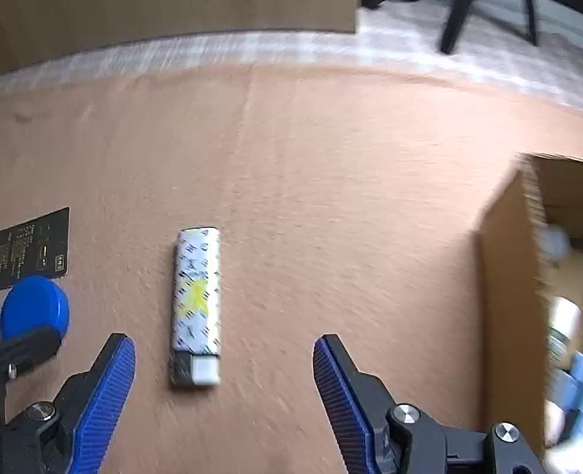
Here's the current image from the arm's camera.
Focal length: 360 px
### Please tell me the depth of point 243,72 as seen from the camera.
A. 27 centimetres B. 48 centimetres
A.

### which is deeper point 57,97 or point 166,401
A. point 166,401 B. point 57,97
B.

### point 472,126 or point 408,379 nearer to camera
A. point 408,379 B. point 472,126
A.

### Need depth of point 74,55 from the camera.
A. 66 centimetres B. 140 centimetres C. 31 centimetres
C.

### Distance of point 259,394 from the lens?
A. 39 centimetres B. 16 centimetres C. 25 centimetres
B.

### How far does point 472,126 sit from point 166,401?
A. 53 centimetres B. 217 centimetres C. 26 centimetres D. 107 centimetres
C.

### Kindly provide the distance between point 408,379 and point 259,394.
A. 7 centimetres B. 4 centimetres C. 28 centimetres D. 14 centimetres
A.

